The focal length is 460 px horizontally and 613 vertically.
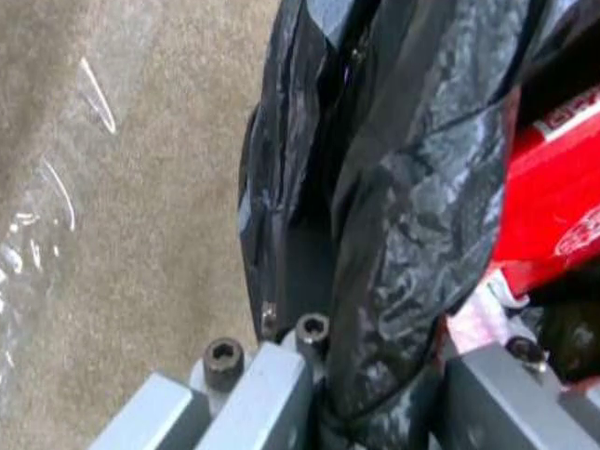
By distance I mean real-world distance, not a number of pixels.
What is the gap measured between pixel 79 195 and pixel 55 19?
0.411 ft

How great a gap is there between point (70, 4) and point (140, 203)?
6.03 inches

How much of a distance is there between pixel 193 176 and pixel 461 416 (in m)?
0.379

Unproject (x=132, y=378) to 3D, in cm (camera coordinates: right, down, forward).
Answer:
(-14.6, 10.0, 39.5)

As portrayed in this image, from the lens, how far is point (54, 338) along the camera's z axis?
38.0 centimetres

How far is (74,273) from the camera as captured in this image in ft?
1.282

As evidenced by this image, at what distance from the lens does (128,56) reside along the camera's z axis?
0.430 metres

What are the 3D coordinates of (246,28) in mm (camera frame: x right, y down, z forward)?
(-58, -157, 482)

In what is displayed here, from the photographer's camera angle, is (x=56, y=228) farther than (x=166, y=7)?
No

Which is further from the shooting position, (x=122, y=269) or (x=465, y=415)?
(x=122, y=269)

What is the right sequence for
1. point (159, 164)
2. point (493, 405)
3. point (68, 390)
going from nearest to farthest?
point (493, 405) → point (68, 390) → point (159, 164)

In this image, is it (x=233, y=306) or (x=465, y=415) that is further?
(x=233, y=306)

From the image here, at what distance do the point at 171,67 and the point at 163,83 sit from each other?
16 mm

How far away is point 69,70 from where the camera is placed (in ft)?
1.338

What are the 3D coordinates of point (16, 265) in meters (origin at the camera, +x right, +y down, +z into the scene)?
(-0.237, 0.025, 0.375)

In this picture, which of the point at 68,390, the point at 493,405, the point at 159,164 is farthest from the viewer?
the point at 159,164

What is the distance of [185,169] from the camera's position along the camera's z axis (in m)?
0.436

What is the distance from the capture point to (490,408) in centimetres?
8.2

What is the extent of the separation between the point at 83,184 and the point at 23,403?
5.67 inches

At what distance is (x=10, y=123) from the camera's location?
15.16 inches

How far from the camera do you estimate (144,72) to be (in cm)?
43.5

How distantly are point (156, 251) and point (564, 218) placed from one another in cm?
35.2

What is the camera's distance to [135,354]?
0.398 metres
